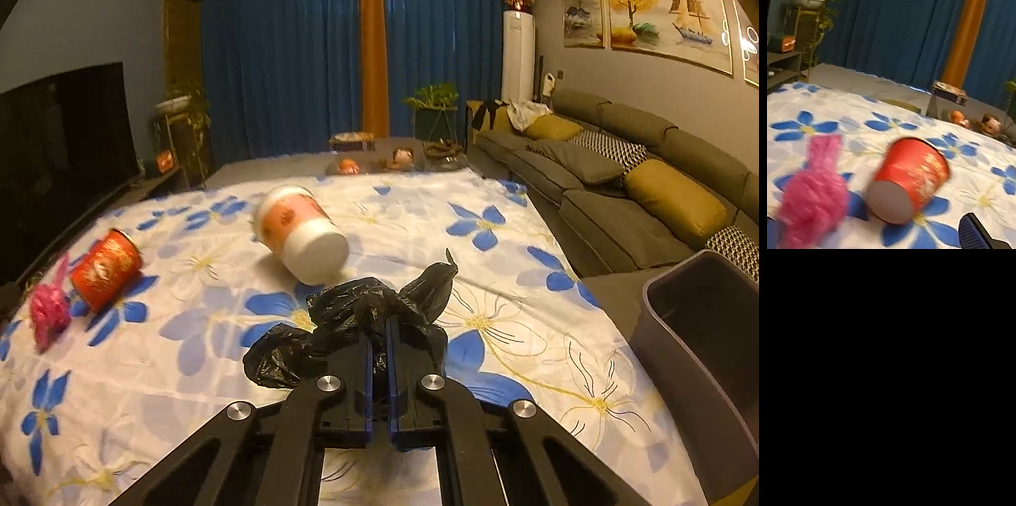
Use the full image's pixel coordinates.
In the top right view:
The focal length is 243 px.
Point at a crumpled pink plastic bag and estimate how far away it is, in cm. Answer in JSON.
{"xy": [814, 193], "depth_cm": 17.8}
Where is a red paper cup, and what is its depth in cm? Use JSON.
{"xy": [908, 181], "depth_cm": 21.6}
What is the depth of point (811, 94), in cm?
47.4
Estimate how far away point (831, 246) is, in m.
0.199
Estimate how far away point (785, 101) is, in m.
0.422
